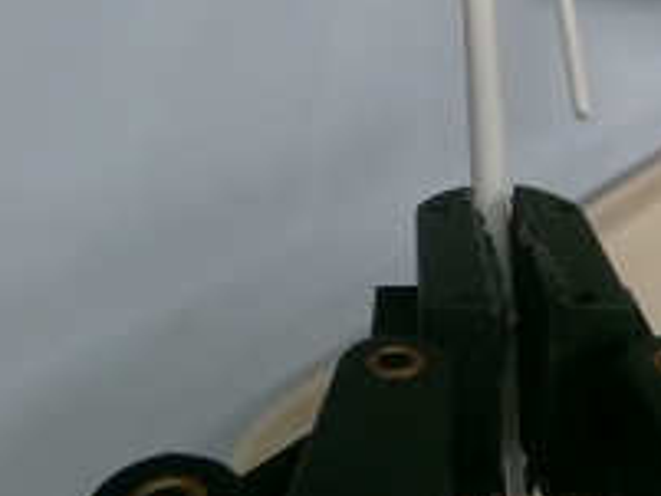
The real-world distance between pixel (639, 8) and pixel (320, 336) is approximately 165 mm.
Behind pixel (346, 326), at a greater camera distance, sits pixel (639, 8), by 50 mm.
The camera is separated from pixel (320, 336) by 188 mm.
In this image, the depth of pixel (73, 293) is roughly 193 mm.
When pixel (195, 126) and pixel (126, 405) are compared by distance to the camera, the closer is pixel (126, 405).
